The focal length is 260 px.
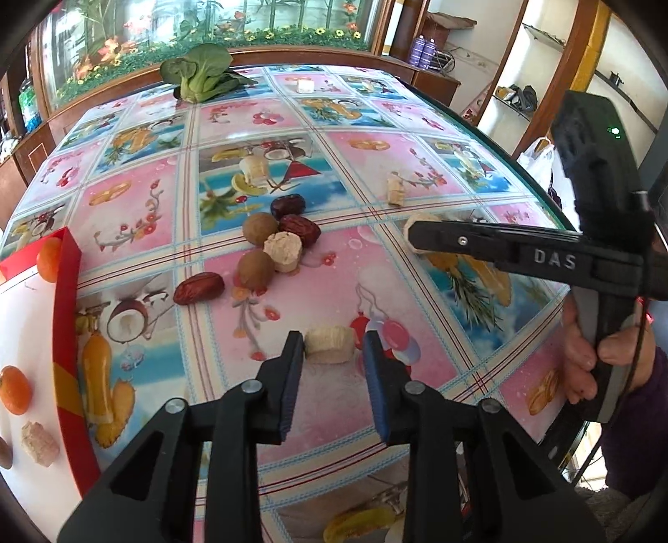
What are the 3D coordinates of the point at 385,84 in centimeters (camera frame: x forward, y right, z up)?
(47.0, 12.8, 44.8)

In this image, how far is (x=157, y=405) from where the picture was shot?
9.8cm

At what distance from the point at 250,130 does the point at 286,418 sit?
291mm

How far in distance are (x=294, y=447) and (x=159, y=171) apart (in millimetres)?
257

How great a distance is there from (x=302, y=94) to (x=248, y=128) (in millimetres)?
167

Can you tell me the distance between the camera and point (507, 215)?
24.9 cm

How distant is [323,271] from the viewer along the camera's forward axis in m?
0.162

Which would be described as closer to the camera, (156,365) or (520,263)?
(520,263)

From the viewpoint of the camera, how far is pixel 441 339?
14.7 centimetres

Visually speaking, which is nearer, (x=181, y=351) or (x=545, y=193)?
(x=181, y=351)

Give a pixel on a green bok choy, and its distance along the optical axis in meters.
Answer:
(201, 77), 0.268 meters

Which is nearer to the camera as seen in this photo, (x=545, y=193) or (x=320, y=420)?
(x=320, y=420)

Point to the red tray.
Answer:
(67, 317)

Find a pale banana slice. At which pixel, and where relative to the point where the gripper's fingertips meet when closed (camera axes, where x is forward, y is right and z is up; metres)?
(328, 346), offset (-0.017, -0.001, 0.003)

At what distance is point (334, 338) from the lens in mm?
115

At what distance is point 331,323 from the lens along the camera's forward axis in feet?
0.470

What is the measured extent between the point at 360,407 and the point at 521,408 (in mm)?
115

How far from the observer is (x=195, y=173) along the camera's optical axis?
0.199 metres

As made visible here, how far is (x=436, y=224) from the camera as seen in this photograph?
0.473ft

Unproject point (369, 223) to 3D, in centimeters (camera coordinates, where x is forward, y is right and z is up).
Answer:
(19.4, 3.0, 4.0)
